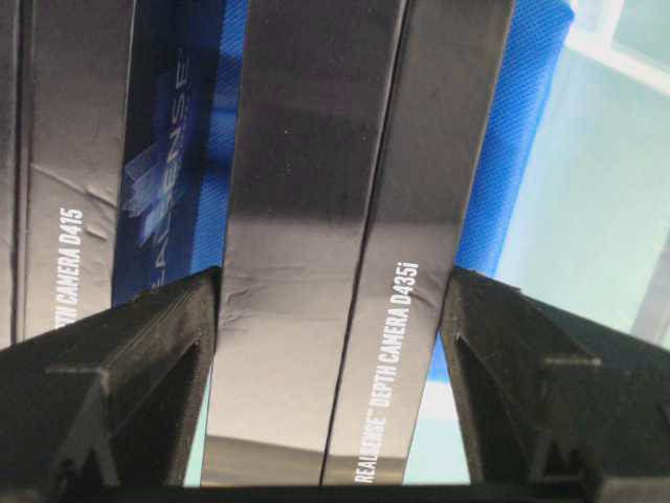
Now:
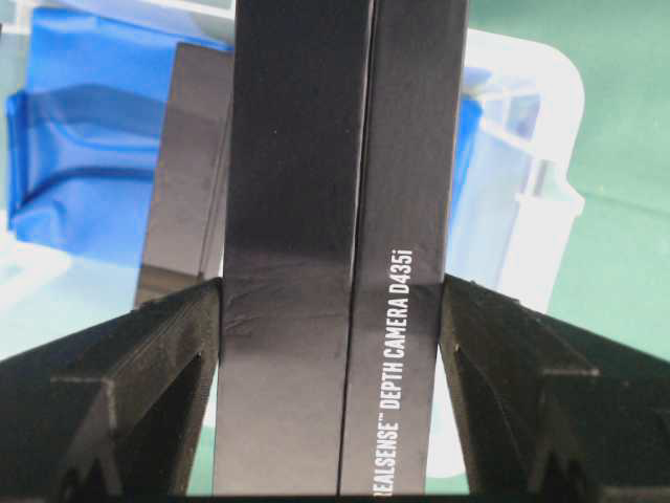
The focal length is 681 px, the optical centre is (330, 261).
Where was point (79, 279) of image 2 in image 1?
out of view
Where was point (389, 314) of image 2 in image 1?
moved
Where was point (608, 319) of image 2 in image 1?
out of view
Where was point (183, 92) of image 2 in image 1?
out of view
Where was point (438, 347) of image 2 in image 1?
moved
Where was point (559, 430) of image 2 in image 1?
on the gripper
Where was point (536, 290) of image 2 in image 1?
out of view
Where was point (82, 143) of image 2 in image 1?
out of view
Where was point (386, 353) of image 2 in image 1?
moved
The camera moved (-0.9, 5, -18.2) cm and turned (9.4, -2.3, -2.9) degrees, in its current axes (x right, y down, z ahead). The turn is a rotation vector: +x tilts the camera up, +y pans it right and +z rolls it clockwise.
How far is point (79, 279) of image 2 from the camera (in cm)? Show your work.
In image 1: out of view, so can't triangulate
Depth by eye: about 45.2 cm
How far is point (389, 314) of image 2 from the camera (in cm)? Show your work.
In image 1: it moved, so can't triangulate
Depth by eye: about 14.2 cm
